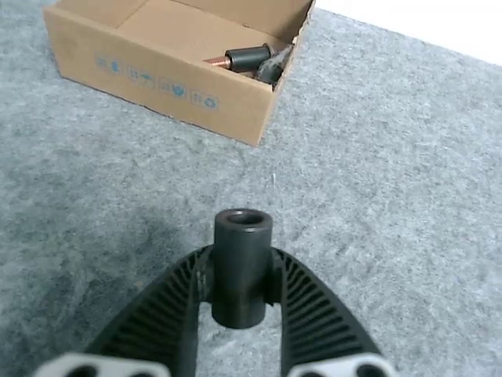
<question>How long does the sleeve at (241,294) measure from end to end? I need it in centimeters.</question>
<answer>about 4.0 cm</answer>
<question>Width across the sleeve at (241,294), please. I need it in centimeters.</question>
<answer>about 1.9 cm</answer>
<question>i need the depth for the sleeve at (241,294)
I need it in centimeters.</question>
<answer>about 11.5 cm</answer>
